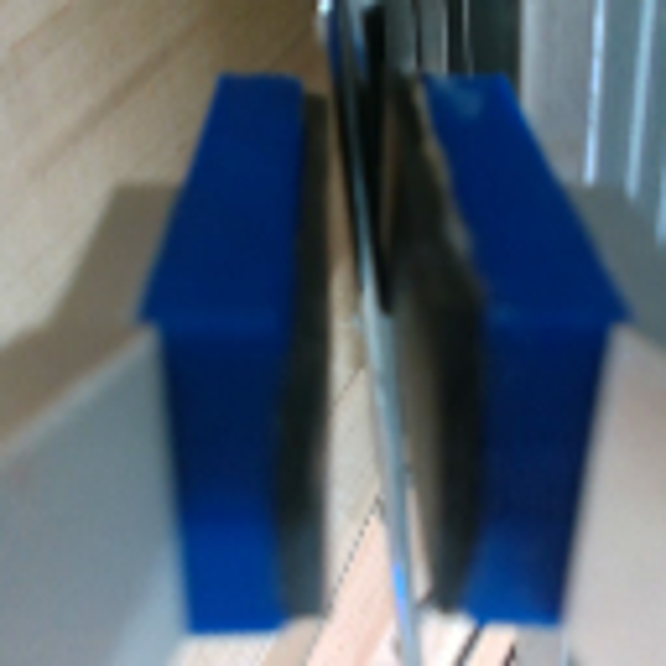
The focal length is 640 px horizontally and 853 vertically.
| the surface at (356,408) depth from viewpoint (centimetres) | 24.9 |
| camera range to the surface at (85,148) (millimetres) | 140 |
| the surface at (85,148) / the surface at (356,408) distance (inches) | 5.4 |
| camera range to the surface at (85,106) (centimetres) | 13.8 |
